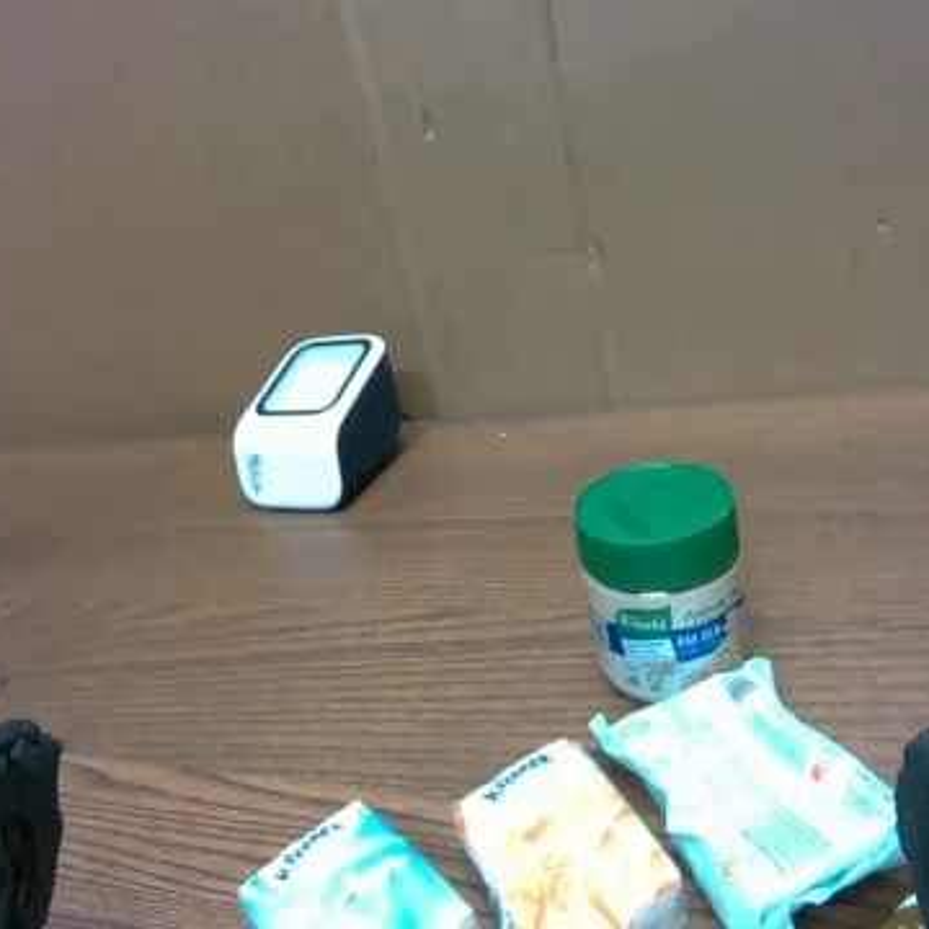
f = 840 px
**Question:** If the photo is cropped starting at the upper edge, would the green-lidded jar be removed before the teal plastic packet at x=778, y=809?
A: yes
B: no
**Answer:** A

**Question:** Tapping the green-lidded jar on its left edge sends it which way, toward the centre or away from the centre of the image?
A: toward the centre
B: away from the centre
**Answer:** B

